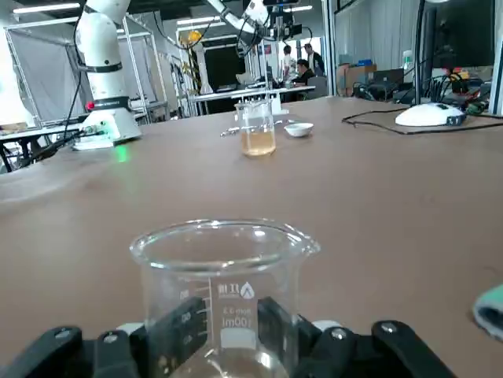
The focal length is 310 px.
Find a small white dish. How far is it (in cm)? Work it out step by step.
Location: (299, 130)
Edge pixels: (286, 130), (311, 130)
Size in the image = 311 - 286 = 25 px
Real size ≈ 5.8 cm
Distance = focal length · real size / size in the image = 310 · 5.8 / 25 = 71.9 cm
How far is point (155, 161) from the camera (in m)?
0.696
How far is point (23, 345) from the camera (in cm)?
19.2
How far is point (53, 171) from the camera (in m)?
0.744
